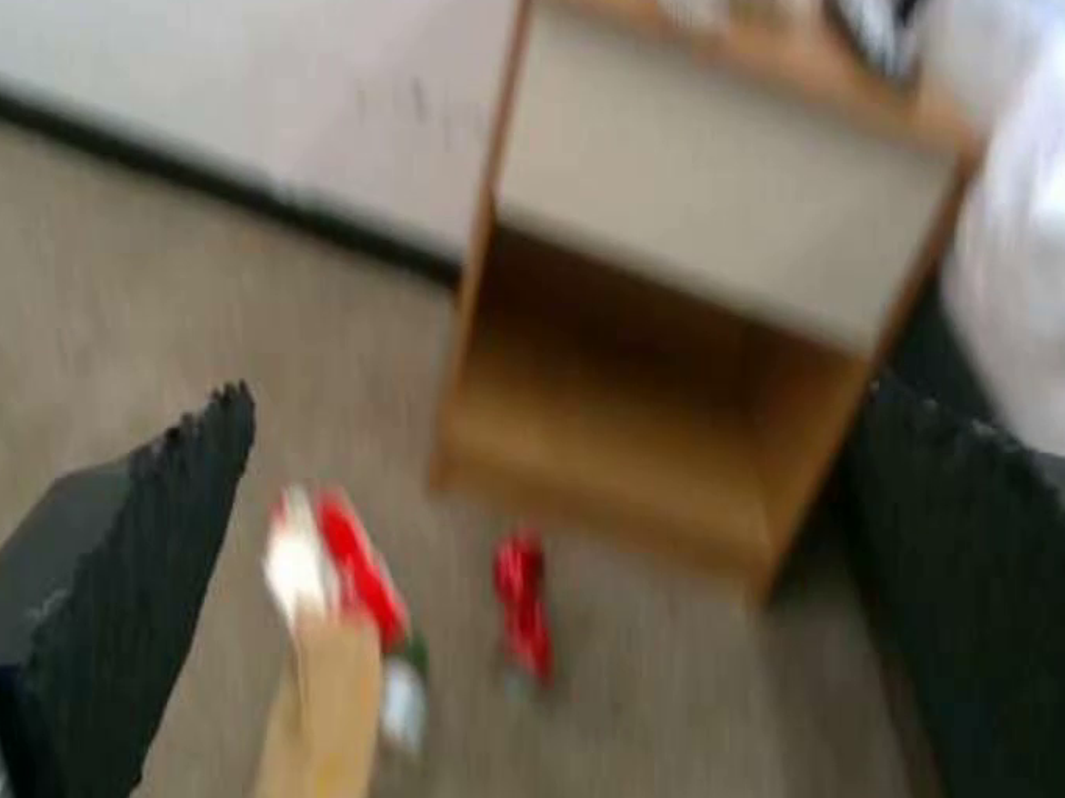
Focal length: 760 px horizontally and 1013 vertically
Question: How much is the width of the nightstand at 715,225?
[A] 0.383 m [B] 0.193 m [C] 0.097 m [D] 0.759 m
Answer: [A]

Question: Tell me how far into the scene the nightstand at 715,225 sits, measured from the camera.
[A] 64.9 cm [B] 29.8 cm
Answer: [A]

